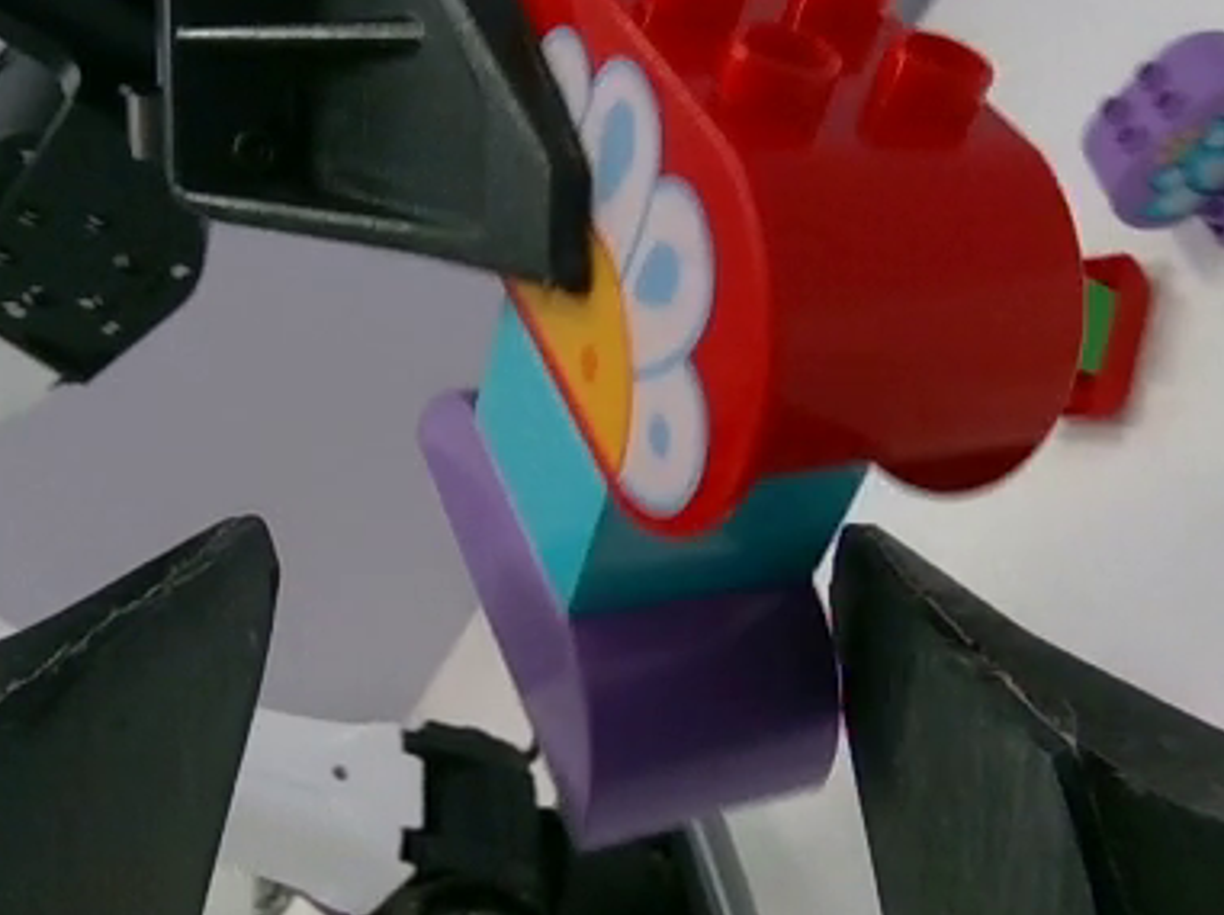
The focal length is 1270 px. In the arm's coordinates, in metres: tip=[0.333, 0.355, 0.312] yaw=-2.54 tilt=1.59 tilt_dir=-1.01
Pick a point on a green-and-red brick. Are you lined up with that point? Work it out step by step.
Green-and-red brick: pixel (1109, 332)
Where the gripper would land, going straight down: (549, 544)
Offset right in the picture ≈ -0.065 m (measured parallel to the ground, though from here the point appears right of the landing spot)
Offset up in the picture ≈ 0.232 m
Picture right, in the arm's axes = (cos(yaw), sin(yaw)) = (cos(-2.54), sin(-2.54)) = (-0.824, -0.566)
Picture up, in the arm's axes = (-sin(yaw), cos(yaw)) = (0.566, -0.824)
Move = offset right × picture right + offset up × picture up = -0.065 × (-0.824, -0.566) + 0.232 × (0.566, -0.824) = (0.185, -0.154) m
Target = tip + move = (0.333, 0.355) + (0.185, -0.154) = (0.518, 0.201) m
Length of the move = √(0.185² + (-0.154)²) = 0.241 m
Lined up (within 0.02 m)? 0.241 ≥ 0.02, so no
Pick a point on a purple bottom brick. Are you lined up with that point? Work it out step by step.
Purple bottom brick: pixel (701, 717)
Where the gripper would land, going straight down: (549, 544)
Offset right in the picture ≈ 0.016 m
Offset up in the picture ≈ -0.027 m
Picture right, in the arm's axes = (cos(yaw), sin(yaw)) = (cos(-2.54), sin(-2.54)) = (-0.824, -0.566)
Picture up, in the arm's axes = (-sin(yaw), cos(yaw)) = (0.566, -0.824)
Move = offset right × picture right + offset up × picture up = 0.016 × (-0.824, -0.566) + (-0.027) × (0.566, -0.824) = (-0.028, 0.013) m
Target = tip + move = (0.333, 0.355) + (-0.028, 0.013) = (0.305, 0.368) m
Length of the move = √((-0.028)² + 0.013²) = 0.031 m
Lined up (within 0.02 m)? 0.031 ≥ 0.02, so no
